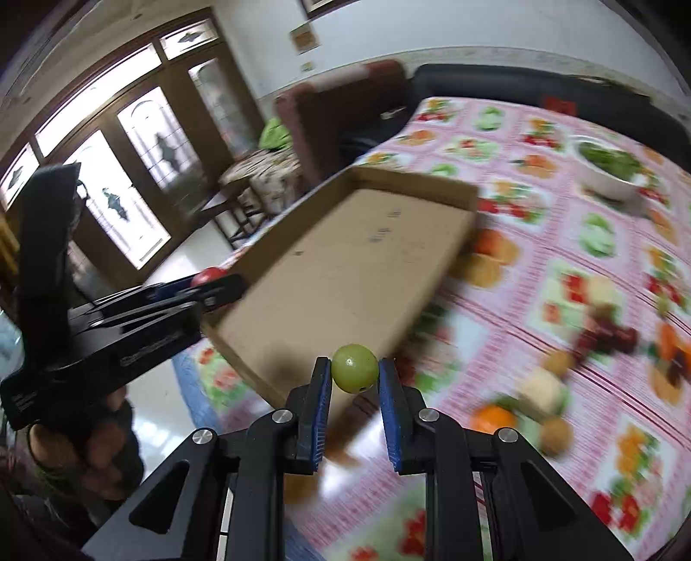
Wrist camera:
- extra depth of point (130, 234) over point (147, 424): 872mm
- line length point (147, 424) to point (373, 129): 2297mm
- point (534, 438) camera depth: 133mm
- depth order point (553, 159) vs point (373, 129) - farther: point (373, 129)
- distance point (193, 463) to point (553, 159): 542mm
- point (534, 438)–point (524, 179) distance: 343mm
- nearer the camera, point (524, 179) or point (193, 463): point (193, 463)
